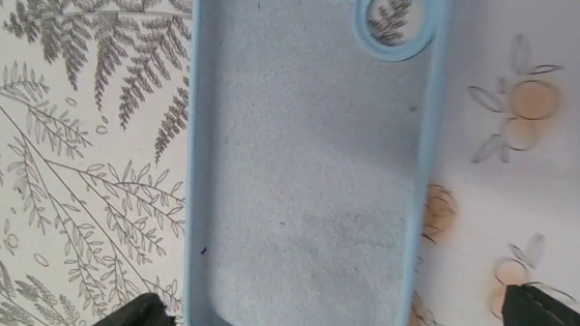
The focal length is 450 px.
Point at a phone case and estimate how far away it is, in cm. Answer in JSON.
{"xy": [315, 107], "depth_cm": 14.0}
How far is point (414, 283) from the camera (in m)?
0.141
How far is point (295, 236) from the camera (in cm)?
15.0
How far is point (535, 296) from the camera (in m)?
0.082
